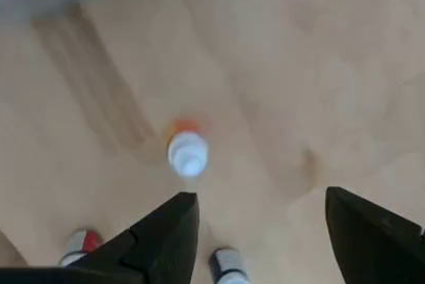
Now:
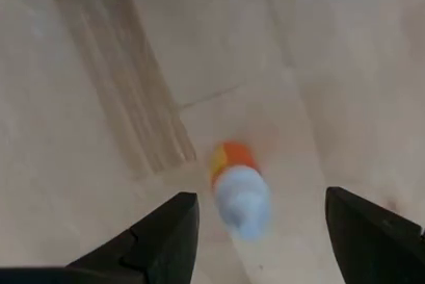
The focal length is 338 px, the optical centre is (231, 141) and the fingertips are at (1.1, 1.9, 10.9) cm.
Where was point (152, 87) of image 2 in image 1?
[115, 86]
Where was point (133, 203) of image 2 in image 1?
[111, 175]
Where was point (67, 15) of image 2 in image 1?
[44, 39]
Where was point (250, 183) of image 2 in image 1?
[194, 143]
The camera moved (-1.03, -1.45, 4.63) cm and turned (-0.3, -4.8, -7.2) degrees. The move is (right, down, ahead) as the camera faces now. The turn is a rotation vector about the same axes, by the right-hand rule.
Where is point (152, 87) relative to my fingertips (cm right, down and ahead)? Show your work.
In image 1: (115, 86)
Lens distortion: small
With the camera's turn undone = (115, 86) rotated by (0.3, 4.8, 7.2) degrees = (153, 73)
Shift in y = 73 − 87 = -14 px
Pixels from centre = 73 − 141 = -68 px
Depth = (focal length × move down − pixels from centre × move ahead) ÷ shift = (338 × (-1.45) − (-68) × 4.63) ÷ (-14) = (-490.1 − (-314.84)) ÷ (-14) = -175.26 ÷ (-14) = 12.5 cm
Right of the camera = (x − centre x) × depth ÷ focal length = (152 − 231) × 12.5 ÷ 338 = -2.9 cm
Down from the camera = (y − centre y) × depth ÷ focal length = (87 − 141) × 12.5 ÷ 338 = -2.0 cm
Offset = (right, down, depth) − fingertips = (-2.9, -2.0, 12.5) − (1.1, 1.9, 10.9) = (-4.0, -3.9, 1.6) cm
Between the fingers? no
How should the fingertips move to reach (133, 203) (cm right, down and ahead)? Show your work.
In image 1: (111, 175)
Lens distortion: small
With the camera's turn undone = (111, 175) rotated by (0.3, 4.8, 7.2) degrees = (139, 159)
Shift in y = 159 − 203 = -44 px
Pixels from centre = 159 − 141 = 18 px
Depth = (focal length × move down − pixels from centre × move ahead) ÷ shift = (338 × (-1.45) − 18 × 4.63) ÷ (-44) = (-490.1 − 83.34) ÷ (-44) = -573.44 ÷ (-44) = 13.0 cm
Right of the camera = (x − centre x) × depth ÷ focal length = (133 − 231) × 13.0 ÷ 338 = -3.8 cm
Down from the camera = (y − centre y) × depth ÷ focal length = (203 − 141) × 13.0 ÷ 338 = 2.4 cm
Offset = (right, down, depth) − fingertips = (-3.8, 2.4, 13.0) − (1.1, 1.9, 10.9) = (-4.9, 0.5, 2.1) cm
Between the fingers? no
